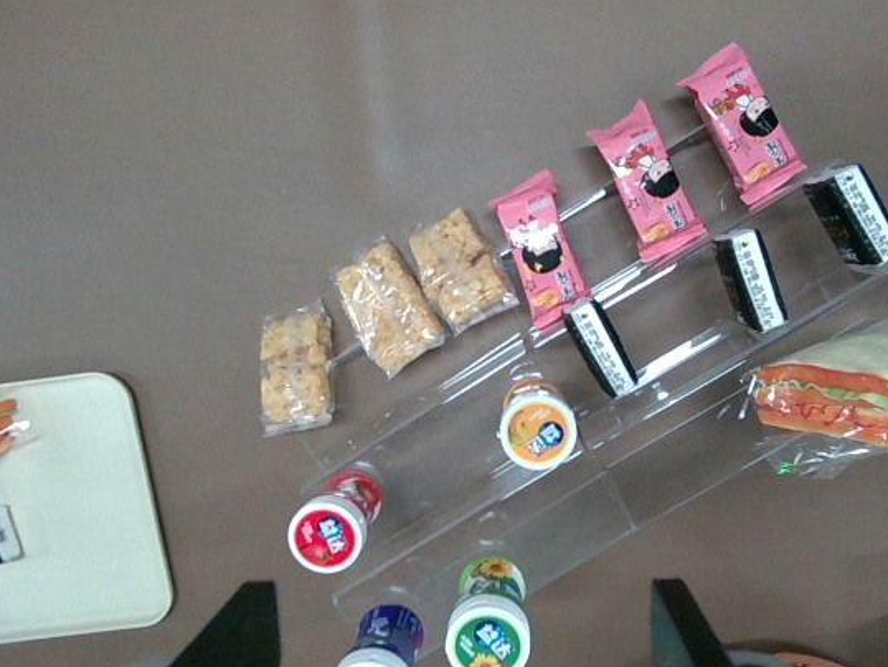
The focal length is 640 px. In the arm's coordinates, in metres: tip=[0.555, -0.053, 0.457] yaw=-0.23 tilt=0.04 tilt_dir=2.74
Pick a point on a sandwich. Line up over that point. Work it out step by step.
Sandwich: at (878, 383)
Spot straight below the gripper: (521, 364)
Offset right in the image: about 0.212 m
Offset up in the image: about 0.014 m, after correcting for the viewing angle (in raw pixels, the point is below the landing spot)
Image right, in the arm's axes = (cos(yaw), sin(yaw)) = (cos(-0.23), sin(-0.23)) = (0.974, -0.228)
Image up, in the arm's axes = (-sin(yaw), cos(yaw)) = (0.228, 0.974)
Move = offset right * image right + offset up * image up = 0.212 * (0.974, -0.228) + 0.014 * (0.228, 0.974) = (0.210, -0.035) m
Goal = tip + move = (0.555, -0.053) + (0.210, -0.035) = (0.765, -0.088) m
Distance to move = sqrt(0.210^2 + (-0.035)^2) = 0.213 m
Lined up before the move (within 0.02 m)? 0.213 >= 0.02, so no
